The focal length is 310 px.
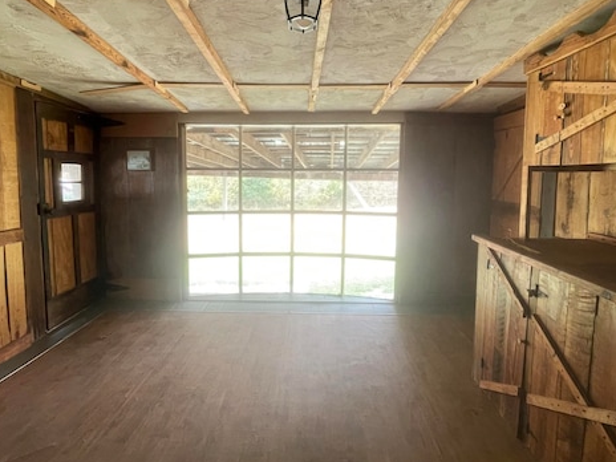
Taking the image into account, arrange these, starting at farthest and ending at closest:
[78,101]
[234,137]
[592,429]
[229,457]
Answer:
[234,137], [78,101], [229,457], [592,429]

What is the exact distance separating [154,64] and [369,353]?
2.94 metres

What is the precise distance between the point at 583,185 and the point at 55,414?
12.2ft

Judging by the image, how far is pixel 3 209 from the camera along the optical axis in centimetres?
256

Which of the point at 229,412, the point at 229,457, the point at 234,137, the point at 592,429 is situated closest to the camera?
the point at 592,429

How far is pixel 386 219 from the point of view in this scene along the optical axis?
14.1 ft

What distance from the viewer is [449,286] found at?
4.01m

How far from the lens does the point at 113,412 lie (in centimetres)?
216

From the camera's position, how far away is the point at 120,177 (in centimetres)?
385

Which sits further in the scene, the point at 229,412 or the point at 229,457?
the point at 229,412

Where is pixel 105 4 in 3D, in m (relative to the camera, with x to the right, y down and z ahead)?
(-0.98, -1.10, 1.41)

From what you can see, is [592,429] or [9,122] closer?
[592,429]

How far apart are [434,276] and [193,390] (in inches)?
117

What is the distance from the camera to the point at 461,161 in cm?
376

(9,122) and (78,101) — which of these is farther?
(78,101)

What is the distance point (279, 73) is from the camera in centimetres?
237

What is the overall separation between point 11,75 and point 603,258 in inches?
165

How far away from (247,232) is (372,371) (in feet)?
8.03

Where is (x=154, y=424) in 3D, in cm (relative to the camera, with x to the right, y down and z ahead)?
(-96, 119, 207)

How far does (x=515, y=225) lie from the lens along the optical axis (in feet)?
10.8

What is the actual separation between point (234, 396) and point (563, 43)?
304cm

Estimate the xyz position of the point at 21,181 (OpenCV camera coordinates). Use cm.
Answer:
(-254, -46, 271)

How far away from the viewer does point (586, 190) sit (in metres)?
2.02
